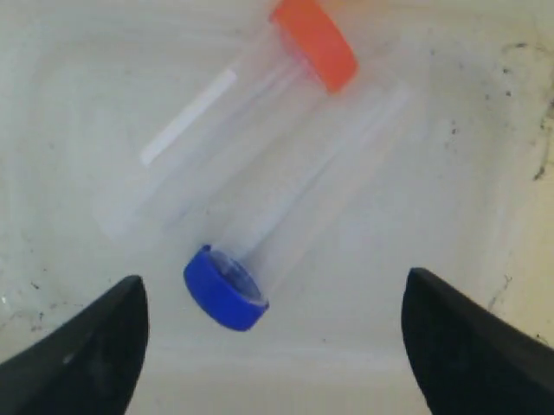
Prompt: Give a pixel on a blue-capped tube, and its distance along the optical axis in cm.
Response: (x=286, y=225), 17.5 cm

